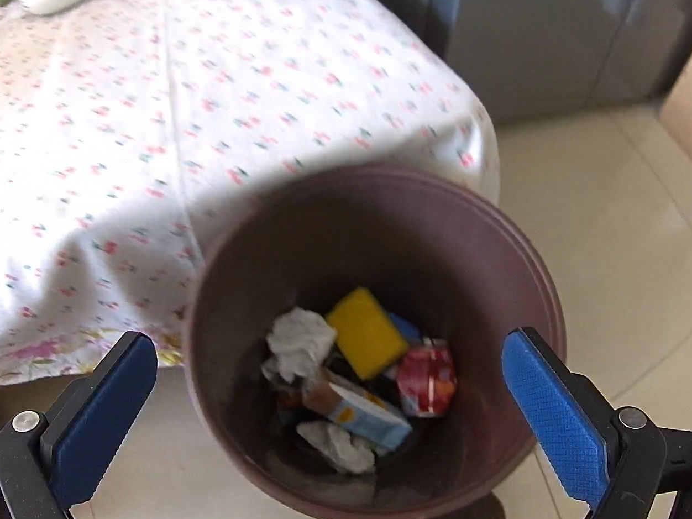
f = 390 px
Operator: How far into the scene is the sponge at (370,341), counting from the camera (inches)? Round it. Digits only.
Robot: 15
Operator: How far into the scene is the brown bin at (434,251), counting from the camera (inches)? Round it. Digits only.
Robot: 14
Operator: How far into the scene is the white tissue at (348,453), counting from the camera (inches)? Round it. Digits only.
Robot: 13
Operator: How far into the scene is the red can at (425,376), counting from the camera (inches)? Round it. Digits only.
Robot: 15
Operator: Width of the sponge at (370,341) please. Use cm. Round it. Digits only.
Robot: 6
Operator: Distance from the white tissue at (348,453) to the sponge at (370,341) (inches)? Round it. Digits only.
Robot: 5
